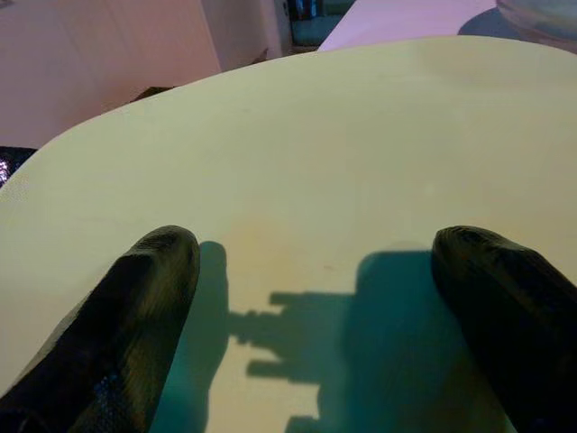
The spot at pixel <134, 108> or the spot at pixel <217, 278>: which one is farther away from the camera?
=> The spot at pixel <134, 108>.
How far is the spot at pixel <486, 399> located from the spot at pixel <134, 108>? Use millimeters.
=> Approximately 177 millimetres.
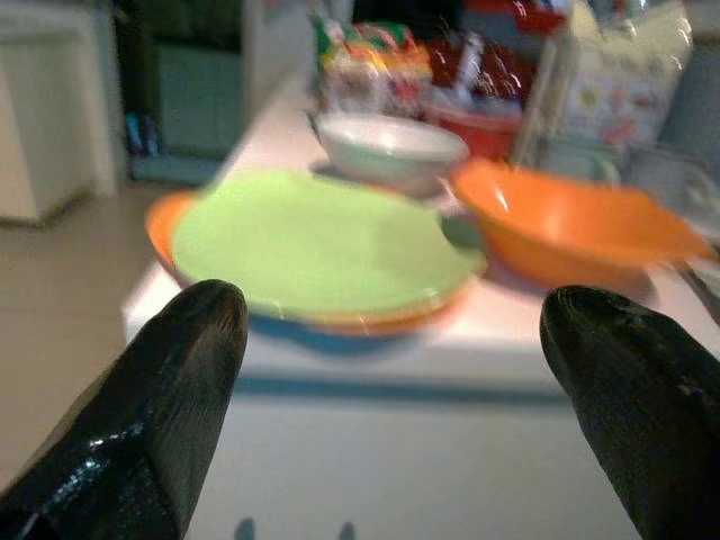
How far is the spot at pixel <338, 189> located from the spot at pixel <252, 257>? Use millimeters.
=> Approximately 151 millimetres.
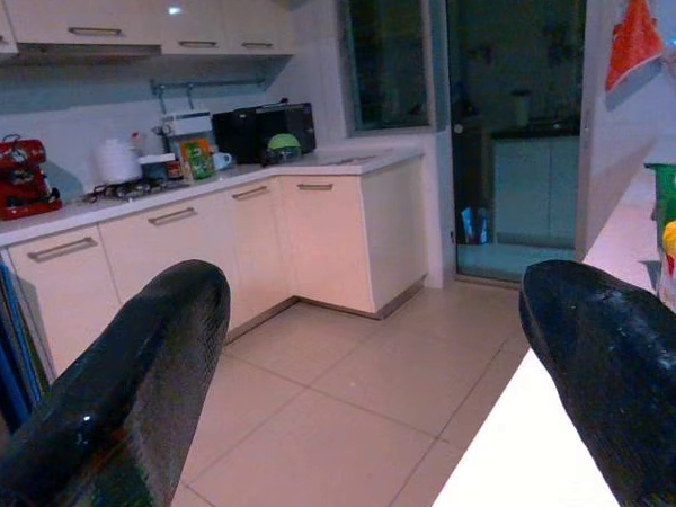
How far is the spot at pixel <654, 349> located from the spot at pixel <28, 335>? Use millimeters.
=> Approximately 1656 millimetres.
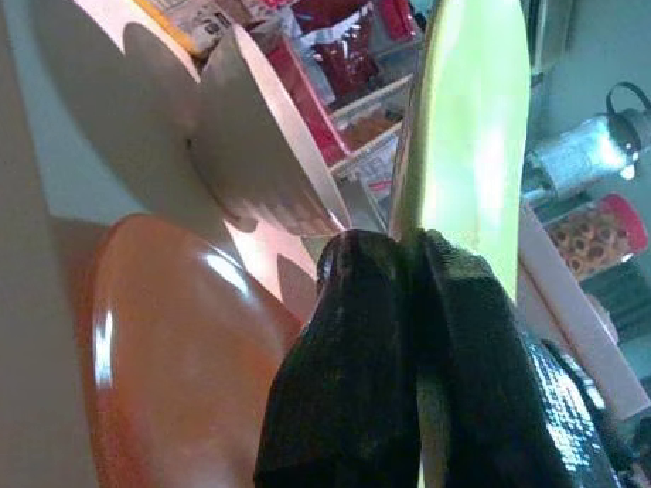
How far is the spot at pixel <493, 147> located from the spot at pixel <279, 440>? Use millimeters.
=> Approximately 143 millimetres.
